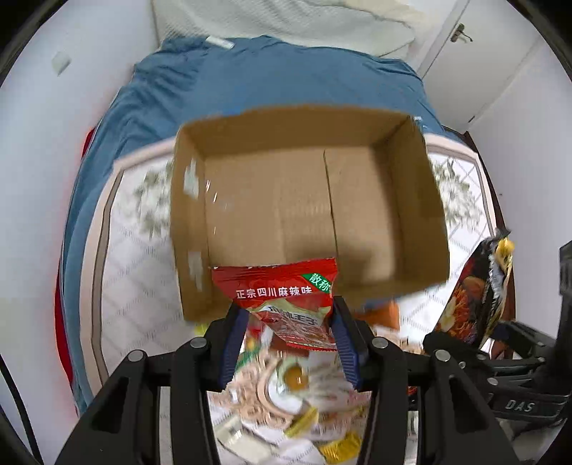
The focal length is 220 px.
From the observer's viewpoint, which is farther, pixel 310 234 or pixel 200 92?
pixel 200 92

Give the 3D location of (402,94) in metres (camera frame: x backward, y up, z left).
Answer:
(-0.734, 0.652, -0.527)

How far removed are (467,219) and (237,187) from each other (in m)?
0.419

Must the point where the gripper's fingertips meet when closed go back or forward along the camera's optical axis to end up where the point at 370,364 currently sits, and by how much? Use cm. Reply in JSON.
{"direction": "back", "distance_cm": 6.2}

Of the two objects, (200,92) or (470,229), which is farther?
(200,92)

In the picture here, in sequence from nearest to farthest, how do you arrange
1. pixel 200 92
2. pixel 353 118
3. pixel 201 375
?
pixel 201 375 → pixel 353 118 → pixel 200 92

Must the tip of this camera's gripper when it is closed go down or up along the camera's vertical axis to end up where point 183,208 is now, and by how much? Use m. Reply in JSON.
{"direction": "up", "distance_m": 0.074}

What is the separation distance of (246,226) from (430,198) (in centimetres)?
26.0

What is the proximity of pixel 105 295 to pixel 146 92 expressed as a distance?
30.20 inches

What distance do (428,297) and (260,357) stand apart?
0.284 metres

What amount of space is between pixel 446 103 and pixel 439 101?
74 mm

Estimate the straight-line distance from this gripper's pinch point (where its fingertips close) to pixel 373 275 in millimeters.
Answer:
210

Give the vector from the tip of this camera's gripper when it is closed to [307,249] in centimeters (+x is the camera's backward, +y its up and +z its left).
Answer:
(-17.5, 2.1, -3.1)

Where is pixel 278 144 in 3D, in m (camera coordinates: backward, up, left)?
(-0.320, 0.145, 0.011)

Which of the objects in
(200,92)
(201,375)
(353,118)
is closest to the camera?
(201,375)

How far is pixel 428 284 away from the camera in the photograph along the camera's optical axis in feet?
0.760

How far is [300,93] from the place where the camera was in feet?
2.254

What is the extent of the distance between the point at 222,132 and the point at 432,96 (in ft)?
5.614

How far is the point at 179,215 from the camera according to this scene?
9.82 inches

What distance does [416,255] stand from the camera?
0.276 meters

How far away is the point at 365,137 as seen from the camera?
0.309m

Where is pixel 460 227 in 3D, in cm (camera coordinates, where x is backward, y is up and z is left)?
(-31.1, 2.1, -31.9)

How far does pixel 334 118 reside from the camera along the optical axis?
0.876 ft

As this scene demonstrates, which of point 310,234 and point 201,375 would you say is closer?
point 201,375

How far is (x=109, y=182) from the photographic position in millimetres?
321

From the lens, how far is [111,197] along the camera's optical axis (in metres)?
0.307

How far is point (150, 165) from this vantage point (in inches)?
12.64
